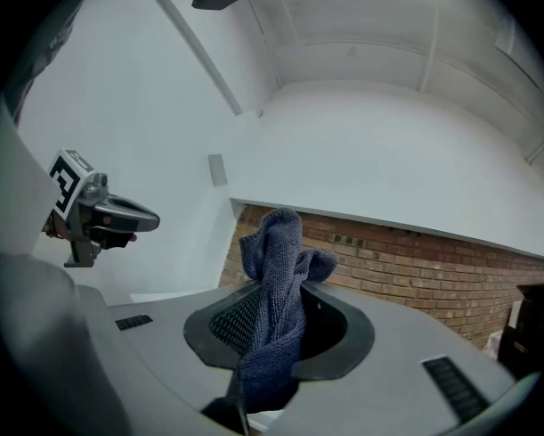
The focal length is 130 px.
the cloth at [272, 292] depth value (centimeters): 9
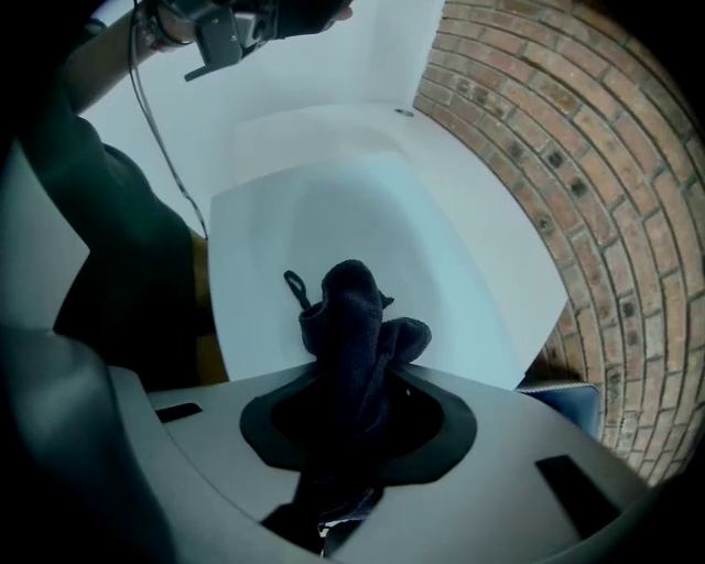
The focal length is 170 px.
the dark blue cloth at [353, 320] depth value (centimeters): 9
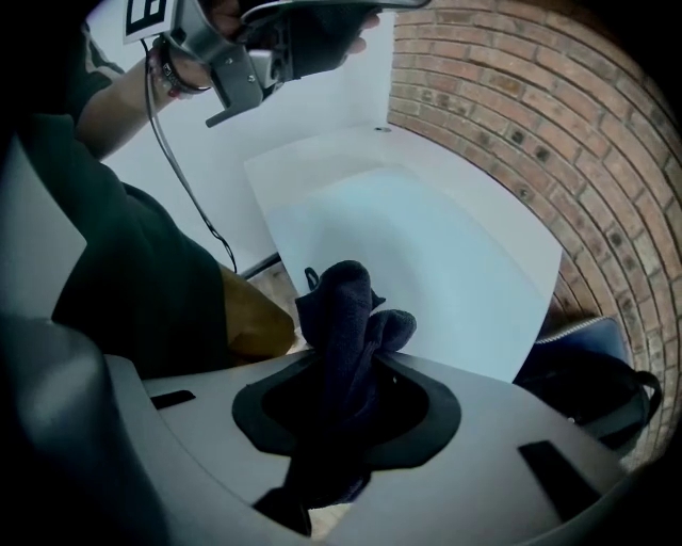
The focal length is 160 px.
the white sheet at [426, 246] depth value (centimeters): 17
